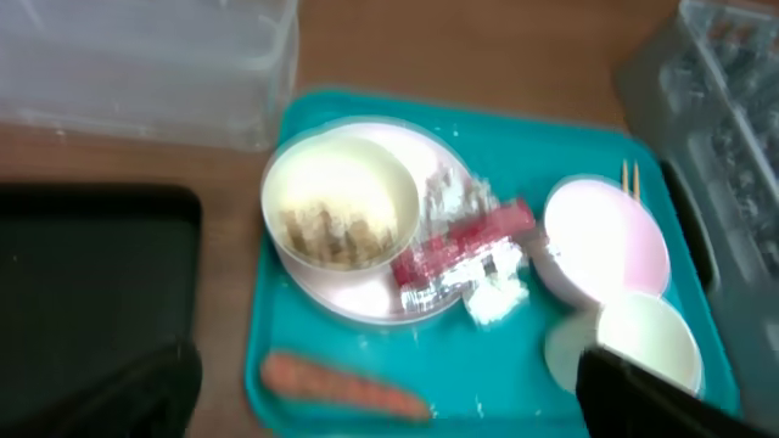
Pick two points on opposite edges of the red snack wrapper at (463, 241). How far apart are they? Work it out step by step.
Real size ≈ 12.2 cm
Opposite edges: (394, 277), (529, 209)
Apparent size = sqrt((529 - 394)^2 + (277 - 209)^2) = 151 px
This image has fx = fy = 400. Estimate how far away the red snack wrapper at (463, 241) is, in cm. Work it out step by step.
Distance = focal length * real size / apparent size = 400 * 12.2 / 151 = 32.3 cm
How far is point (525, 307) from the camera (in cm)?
34.7
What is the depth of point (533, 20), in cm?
52.8
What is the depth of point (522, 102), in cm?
45.7
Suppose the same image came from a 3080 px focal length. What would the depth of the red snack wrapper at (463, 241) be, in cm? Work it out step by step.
Distance = focal length * real size / apparent size = 3080 * 12.2 / 151 = 248.8 cm
